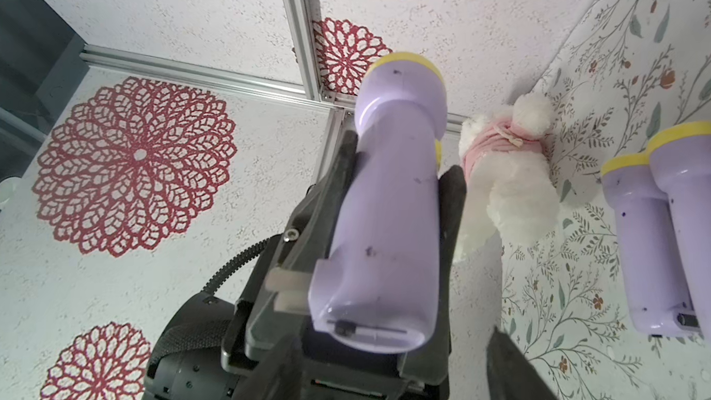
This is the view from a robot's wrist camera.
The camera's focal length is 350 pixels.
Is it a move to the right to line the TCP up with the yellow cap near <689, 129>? Yes.
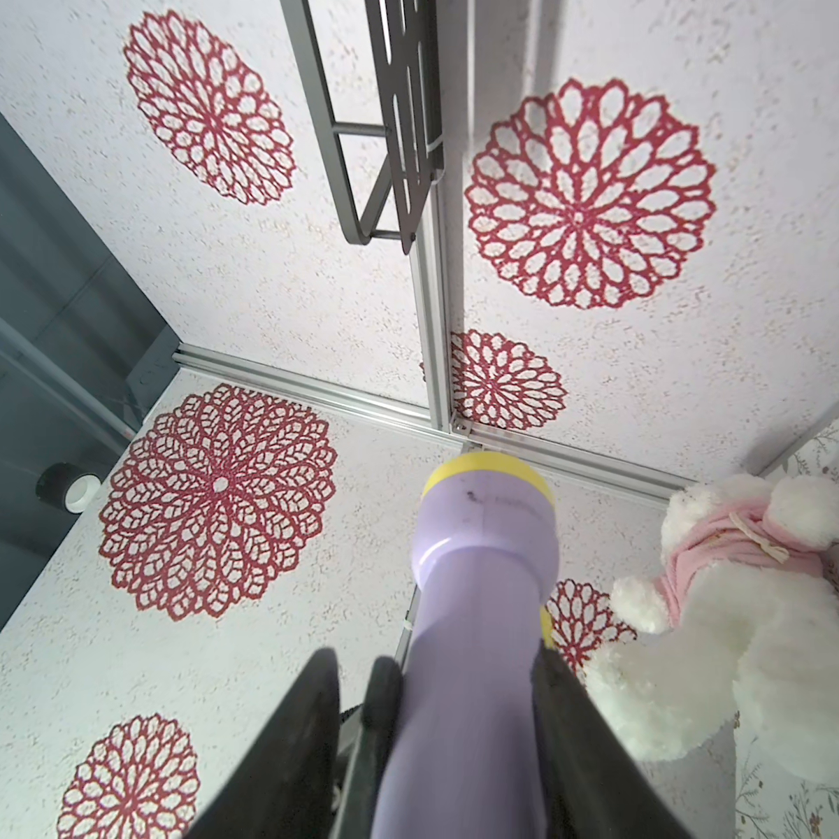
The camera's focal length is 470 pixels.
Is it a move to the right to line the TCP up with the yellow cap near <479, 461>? Yes.
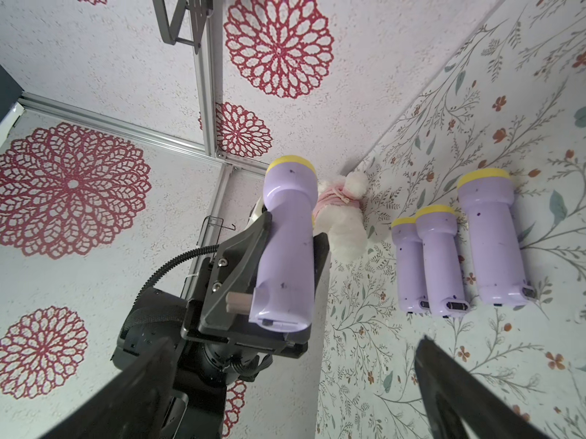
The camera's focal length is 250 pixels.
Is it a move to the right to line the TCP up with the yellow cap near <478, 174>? Yes.
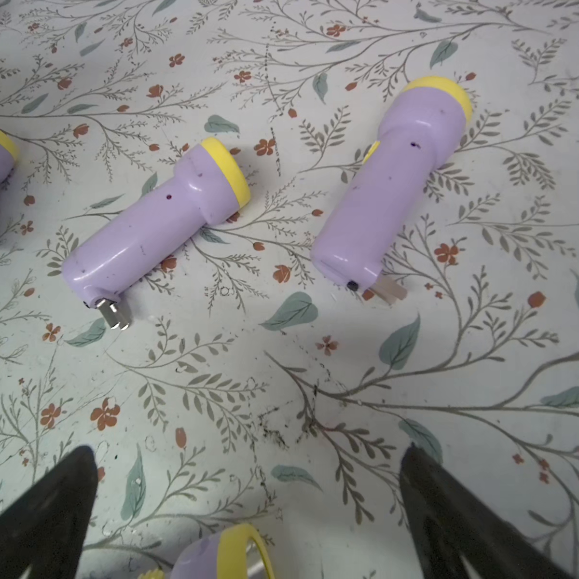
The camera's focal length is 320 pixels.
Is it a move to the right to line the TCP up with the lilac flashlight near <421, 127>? Yes.
